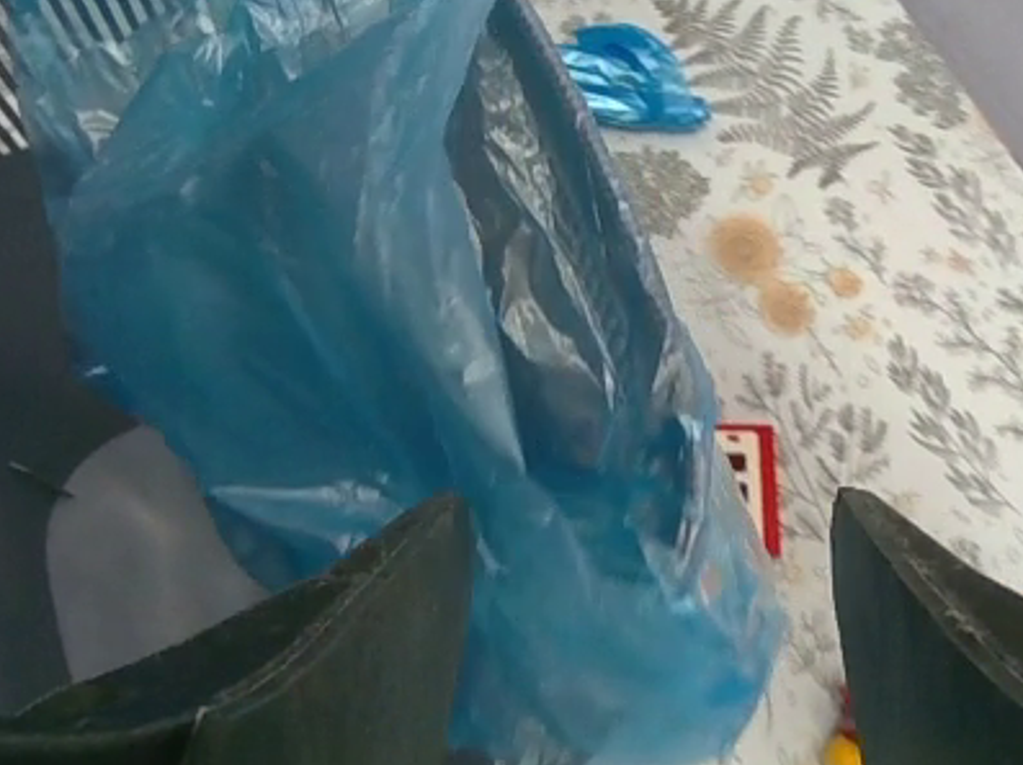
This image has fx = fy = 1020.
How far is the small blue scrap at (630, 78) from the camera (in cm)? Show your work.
True span ≈ 6.5 cm
Endpoints: (598, 27), (662, 129)
Span in pixels = √((662 − 598)² + (129 − 27)²) = 120 px
Distance = focal length × true span ÷ span in pixels = 1020 × 6.5 ÷ 120 = 55.2 cm
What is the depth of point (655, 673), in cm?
18.8
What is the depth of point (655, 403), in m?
0.199
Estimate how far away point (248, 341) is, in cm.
20.5
